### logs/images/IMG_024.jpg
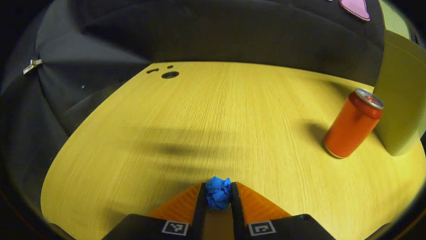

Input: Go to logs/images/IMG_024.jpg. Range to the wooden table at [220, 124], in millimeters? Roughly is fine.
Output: About 239 mm from the camera.
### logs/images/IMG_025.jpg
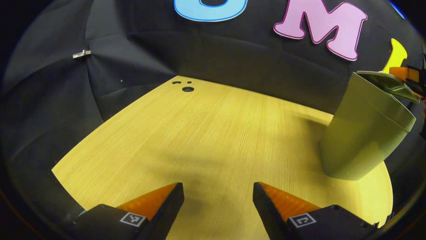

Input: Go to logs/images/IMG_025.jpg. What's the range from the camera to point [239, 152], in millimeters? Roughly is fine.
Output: About 371 mm.
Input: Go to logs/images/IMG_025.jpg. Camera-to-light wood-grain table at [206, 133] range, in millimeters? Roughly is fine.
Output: Its depth is about 418 mm.
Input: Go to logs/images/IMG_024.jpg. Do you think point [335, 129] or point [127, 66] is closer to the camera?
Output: Point [335, 129] is closer to the camera.
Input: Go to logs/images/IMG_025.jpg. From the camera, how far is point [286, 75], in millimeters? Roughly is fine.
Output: About 528 mm.
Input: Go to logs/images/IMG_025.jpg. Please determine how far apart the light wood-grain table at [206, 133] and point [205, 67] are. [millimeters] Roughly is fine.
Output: Approximately 380 mm.
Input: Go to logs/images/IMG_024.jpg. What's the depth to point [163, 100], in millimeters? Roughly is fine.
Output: 300 mm.
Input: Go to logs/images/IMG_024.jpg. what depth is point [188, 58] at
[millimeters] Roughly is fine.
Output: Point [188, 58] sits about 466 mm away.
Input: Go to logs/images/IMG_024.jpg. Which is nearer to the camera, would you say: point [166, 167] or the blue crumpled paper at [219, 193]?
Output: The blue crumpled paper at [219, 193] is nearer.
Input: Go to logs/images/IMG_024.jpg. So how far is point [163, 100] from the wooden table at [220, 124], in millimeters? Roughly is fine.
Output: Just about 142 mm.
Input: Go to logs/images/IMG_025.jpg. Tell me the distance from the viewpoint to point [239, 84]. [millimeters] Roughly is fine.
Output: The depth is 646 mm.
